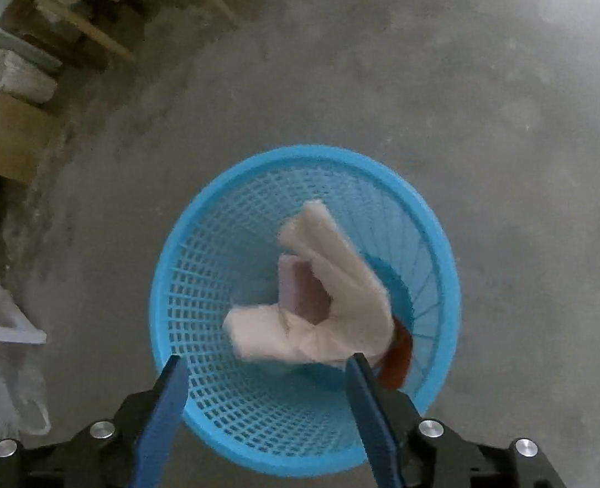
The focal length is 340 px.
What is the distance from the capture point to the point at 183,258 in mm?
329

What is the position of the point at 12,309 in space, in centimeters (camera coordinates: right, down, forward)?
(-86.8, 17.2, 75.2)

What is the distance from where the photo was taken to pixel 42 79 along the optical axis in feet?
3.371

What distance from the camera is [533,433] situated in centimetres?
31.8

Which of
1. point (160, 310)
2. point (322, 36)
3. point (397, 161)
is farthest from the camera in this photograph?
point (322, 36)

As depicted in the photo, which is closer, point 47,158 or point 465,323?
point 465,323

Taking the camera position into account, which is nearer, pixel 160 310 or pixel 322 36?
pixel 160 310

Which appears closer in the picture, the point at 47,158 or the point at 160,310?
the point at 160,310

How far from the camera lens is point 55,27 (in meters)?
0.722

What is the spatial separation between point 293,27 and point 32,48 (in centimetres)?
109.2

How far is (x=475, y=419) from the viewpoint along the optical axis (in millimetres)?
355

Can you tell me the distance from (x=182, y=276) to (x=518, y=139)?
1.649 feet

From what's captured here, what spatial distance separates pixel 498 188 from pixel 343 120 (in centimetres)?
26.5

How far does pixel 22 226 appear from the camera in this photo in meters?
0.906

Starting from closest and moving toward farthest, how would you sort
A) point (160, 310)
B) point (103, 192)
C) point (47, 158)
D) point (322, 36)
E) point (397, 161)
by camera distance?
point (160, 310) → point (397, 161) → point (322, 36) → point (103, 192) → point (47, 158)

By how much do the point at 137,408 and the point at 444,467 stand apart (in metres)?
0.082

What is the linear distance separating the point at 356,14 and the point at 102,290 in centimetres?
80.3

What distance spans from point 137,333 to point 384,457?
610mm

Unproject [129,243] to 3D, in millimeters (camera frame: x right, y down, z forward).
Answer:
(-350, -7, 645)

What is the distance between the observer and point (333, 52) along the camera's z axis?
0.585 m

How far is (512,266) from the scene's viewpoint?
1.276ft

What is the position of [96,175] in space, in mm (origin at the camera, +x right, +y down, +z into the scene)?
(-523, -195, 767)

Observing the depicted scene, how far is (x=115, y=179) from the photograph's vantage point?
2.377 feet
